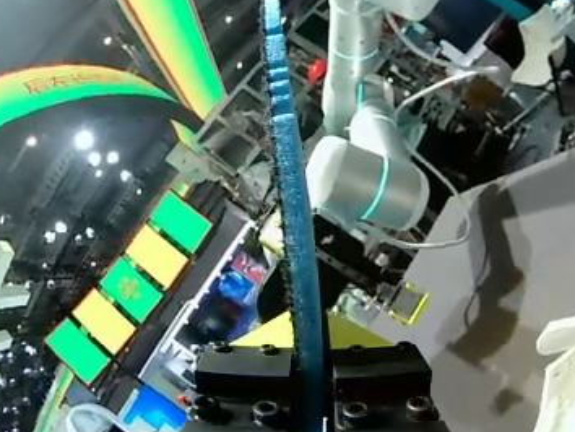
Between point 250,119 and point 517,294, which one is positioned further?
point 250,119

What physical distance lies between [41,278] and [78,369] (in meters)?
2.010

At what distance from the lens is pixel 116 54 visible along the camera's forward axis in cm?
450.7

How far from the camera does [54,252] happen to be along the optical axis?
18.254ft

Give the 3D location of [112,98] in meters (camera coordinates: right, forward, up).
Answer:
(-2.869, 4.803, 1.805)

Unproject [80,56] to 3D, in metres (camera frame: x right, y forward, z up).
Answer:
(-3.142, 3.994, 2.228)

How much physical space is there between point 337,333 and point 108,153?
21.119ft

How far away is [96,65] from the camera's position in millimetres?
4378

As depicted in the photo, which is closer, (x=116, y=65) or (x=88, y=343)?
(x=116, y=65)

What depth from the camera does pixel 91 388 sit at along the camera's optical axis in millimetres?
5746

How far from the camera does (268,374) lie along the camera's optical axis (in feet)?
0.252

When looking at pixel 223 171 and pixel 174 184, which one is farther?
pixel 174 184

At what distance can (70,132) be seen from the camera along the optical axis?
451.8 cm

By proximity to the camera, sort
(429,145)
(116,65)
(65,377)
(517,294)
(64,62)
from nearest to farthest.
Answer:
(517,294)
(429,145)
(64,62)
(116,65)
(65,377)

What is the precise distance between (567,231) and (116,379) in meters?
7.695

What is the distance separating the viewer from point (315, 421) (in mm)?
82

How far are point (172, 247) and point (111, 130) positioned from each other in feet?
8.969

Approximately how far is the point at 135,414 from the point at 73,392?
1.463 meters

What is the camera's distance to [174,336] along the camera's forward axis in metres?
6.221

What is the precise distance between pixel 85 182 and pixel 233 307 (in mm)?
3606

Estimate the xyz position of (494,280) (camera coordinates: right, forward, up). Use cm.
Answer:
(36.1, 52.2, -12.2)

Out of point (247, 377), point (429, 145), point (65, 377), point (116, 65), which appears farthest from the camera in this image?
point (65, 377)

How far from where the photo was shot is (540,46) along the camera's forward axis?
1579 millimetres
